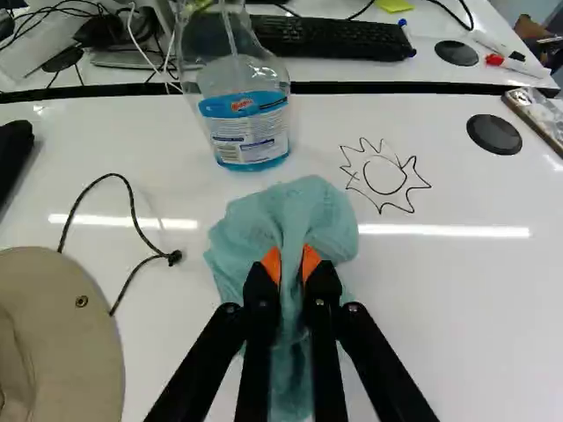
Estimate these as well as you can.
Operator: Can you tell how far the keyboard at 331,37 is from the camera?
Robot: The keyboard at 331,37 appears at a camera distance of 15.6 in.
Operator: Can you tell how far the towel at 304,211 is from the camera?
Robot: The towel at 304,211 appears at a camera distance of 6.4 in.
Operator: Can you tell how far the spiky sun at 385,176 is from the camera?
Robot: The spiky sun at 385,176 appears at a camera distance of 12.0 in.
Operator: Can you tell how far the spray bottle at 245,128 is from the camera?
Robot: The spray bottle at 245,128 appears at a camera distance of 9.3 in.
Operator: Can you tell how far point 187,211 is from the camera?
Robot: Point 187,211 appears at a camera distance of 11.1 in.
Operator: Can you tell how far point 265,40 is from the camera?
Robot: Point 265,40 appears at a camera distance of 15.5 in.
